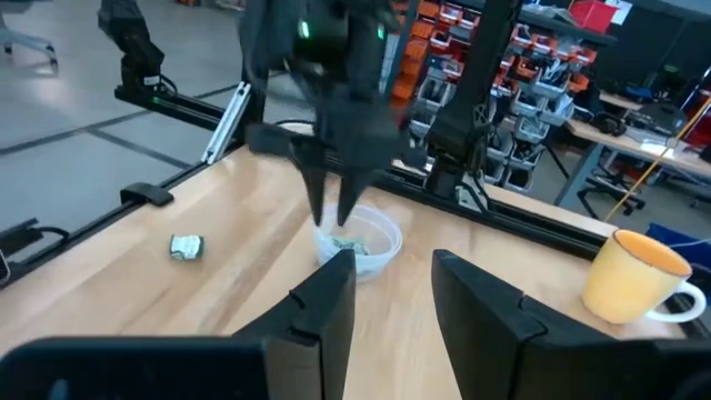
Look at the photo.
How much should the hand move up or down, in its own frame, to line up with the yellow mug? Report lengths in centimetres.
16.4 cm down
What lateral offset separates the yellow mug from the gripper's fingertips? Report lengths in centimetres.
31.4 cm to the right
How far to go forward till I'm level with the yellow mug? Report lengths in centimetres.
26.0 cm
